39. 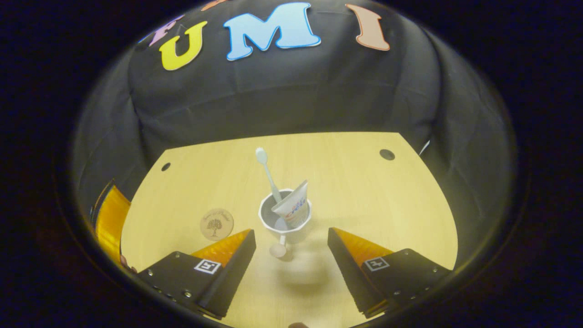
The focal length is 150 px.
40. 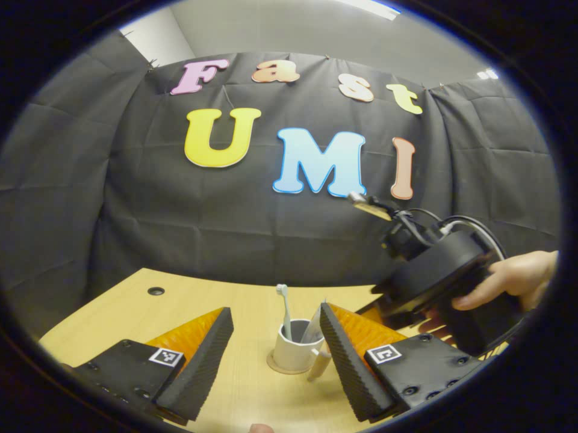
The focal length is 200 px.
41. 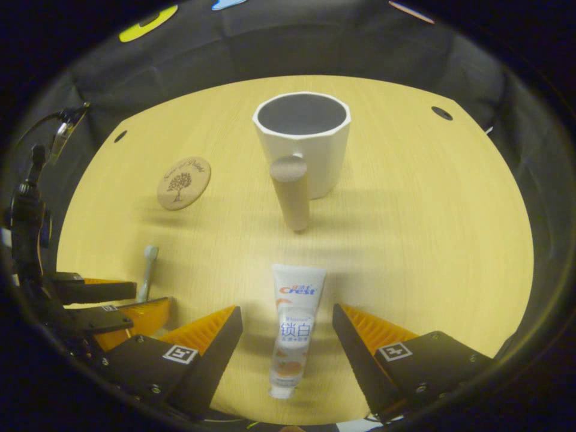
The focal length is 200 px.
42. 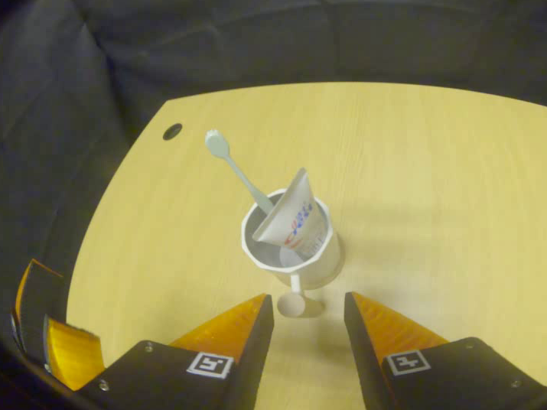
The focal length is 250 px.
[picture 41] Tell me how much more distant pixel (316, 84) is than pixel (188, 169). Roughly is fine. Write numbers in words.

eight centimetres

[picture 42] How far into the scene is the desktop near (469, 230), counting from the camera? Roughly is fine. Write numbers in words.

twenty-three centimetres

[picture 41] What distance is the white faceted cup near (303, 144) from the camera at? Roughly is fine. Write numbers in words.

twelve centimetres

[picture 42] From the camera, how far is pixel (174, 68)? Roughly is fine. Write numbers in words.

fifty-five centimetres

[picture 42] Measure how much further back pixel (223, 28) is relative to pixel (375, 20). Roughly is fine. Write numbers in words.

thirteen centimetres

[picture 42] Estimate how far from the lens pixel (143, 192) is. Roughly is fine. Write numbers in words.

forty-five centimetres

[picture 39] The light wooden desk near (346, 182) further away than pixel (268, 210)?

yes

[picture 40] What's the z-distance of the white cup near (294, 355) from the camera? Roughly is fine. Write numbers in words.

twenty-six centimetres

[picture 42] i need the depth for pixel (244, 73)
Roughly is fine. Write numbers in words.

fifty-seven centimetres

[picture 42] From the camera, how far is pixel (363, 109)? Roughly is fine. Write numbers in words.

thirty-eight centimetres

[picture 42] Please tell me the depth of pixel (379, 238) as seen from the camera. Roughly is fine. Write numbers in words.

twenty-seven centimetres

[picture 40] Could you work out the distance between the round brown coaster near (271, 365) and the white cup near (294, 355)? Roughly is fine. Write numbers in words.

seven centimetres

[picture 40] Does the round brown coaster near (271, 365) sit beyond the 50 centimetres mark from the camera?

no

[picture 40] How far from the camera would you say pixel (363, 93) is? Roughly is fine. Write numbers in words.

eighty-one centimetres

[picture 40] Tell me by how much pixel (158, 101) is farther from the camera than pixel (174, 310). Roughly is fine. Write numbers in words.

twenty-eight centimetres

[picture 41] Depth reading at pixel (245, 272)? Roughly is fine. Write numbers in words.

nineteen centimetres

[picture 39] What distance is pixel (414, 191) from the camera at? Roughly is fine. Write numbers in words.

twenty-eight centimetres

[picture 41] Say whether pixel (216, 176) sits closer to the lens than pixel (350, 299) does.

no

